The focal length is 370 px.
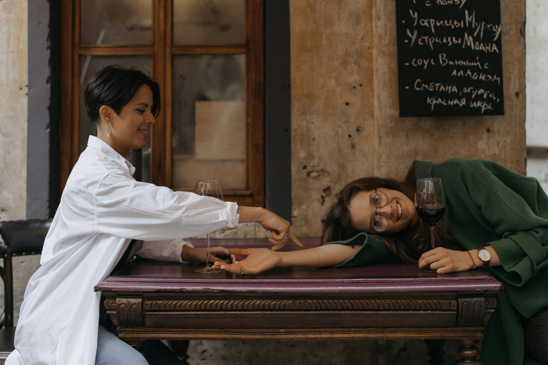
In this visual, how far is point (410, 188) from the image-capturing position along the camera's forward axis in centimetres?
169

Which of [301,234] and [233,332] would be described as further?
[301,234]

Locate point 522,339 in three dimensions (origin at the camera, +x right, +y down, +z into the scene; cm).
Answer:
(94, 60, 141)

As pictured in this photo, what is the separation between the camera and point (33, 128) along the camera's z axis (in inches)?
92.4

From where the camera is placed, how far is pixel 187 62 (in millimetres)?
2502

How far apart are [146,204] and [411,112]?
68.6 inches

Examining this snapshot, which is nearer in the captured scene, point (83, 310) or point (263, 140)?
point (83, 310)

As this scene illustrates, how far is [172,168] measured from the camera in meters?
2.50

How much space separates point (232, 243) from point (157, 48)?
1.42 meters

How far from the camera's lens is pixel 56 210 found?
2414 millimetres

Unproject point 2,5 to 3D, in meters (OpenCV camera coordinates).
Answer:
(-1.73, -1.13, 2.36)

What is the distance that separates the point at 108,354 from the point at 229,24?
2087mm

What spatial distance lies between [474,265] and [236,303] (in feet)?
2.80

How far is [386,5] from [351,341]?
215cm

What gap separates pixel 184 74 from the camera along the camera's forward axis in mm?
2502

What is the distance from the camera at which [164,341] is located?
2.47 metres

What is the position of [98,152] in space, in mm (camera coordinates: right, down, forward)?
(-671, -114, 1418)

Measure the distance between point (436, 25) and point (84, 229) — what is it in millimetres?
2269

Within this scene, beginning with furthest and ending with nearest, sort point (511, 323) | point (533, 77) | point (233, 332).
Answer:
1. point (533, 77)
2. point (511, 323)
3. point (233, 332)

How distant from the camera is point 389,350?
7.61 feet

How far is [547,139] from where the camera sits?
134 inches

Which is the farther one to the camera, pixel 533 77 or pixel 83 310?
pixel 533 77

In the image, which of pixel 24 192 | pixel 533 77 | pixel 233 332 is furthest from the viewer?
pixel 533 77
